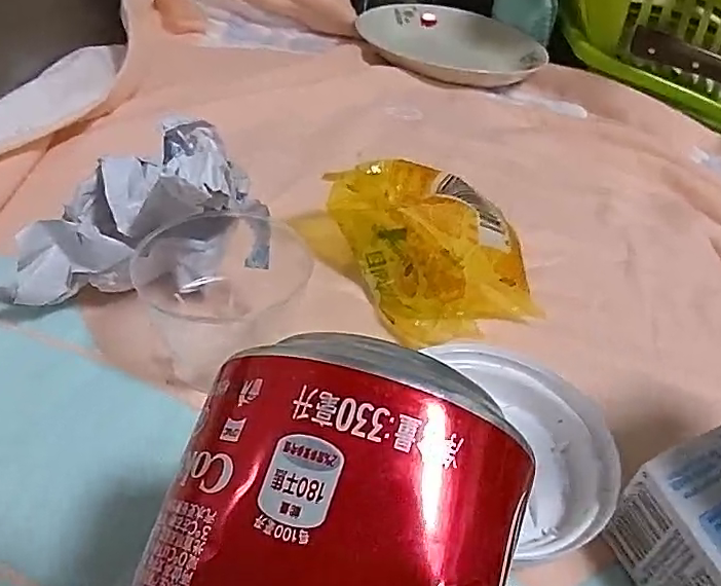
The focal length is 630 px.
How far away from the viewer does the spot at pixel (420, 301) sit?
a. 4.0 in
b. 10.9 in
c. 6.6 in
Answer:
b
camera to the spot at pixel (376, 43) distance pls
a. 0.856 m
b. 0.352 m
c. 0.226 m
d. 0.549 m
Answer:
d
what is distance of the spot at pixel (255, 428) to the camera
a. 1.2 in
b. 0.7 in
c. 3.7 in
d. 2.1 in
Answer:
c
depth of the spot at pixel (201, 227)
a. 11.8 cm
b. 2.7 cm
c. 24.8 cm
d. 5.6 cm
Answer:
c
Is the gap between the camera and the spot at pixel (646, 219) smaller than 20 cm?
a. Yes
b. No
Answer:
b
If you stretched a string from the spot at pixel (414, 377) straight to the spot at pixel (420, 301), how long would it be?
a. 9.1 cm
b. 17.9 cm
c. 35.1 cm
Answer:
b
